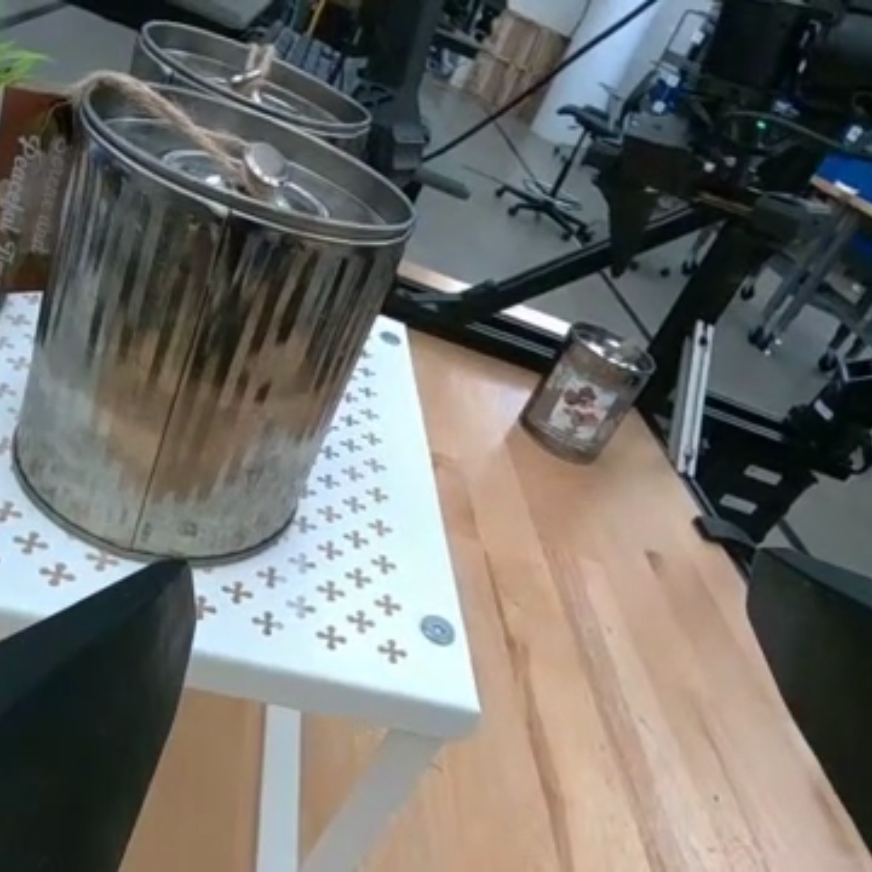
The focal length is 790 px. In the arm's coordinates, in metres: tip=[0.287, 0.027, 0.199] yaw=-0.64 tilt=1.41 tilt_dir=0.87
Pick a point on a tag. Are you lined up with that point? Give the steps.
Tag: at (3, 221)
Spot straight below the gripper: (305, 869)
Error right in the image ≈ -0.102 m
Error up in the image ≈ 0.091 m
Image right, in the arm's axes = (cos(yaw), sin(yaw)) = (cos(-0.64), sin(-0.64)) = (0.802, -0.597)
Image up, in the arm's axes = (-sin(yaw), cos(yaw)) = (0.597, 0.802)
Move = error right × image right + error up × image up = -0.102 × (0.802, -0.597) + 0.091 × (0.597, 0.802) = (-0.027, 0.134) m
New position = tip + move = (0.287, 0.027) + (-0.027, 0.134) = (0.260, 0.161) m
Distance to move = √((-0.027)² + 0.134²) = 0.137 m
Lined up (within 0.02 m)? 0.137 ≥ 0.02, so no
